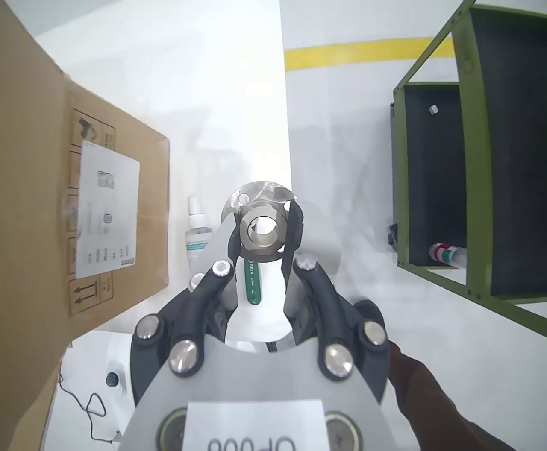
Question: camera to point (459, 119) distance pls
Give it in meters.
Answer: 0.683m, roughly.

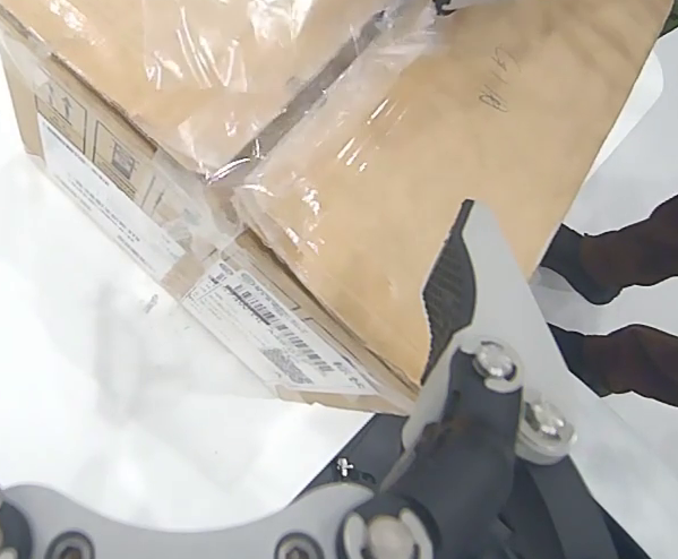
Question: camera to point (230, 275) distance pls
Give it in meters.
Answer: 0.239m, roughly.

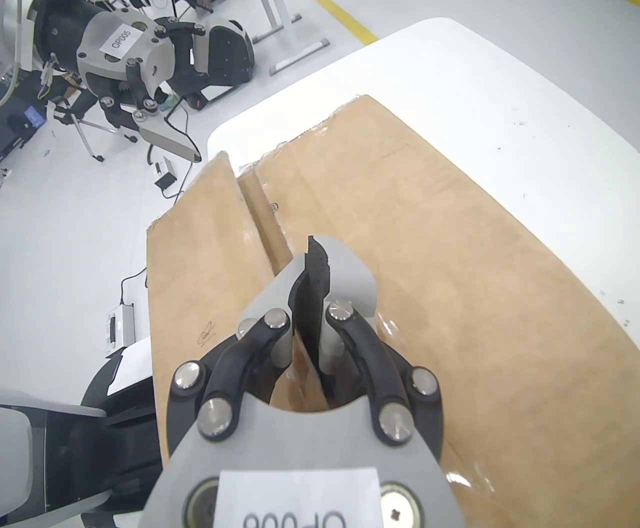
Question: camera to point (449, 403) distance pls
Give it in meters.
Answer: 0.094m, roughly.

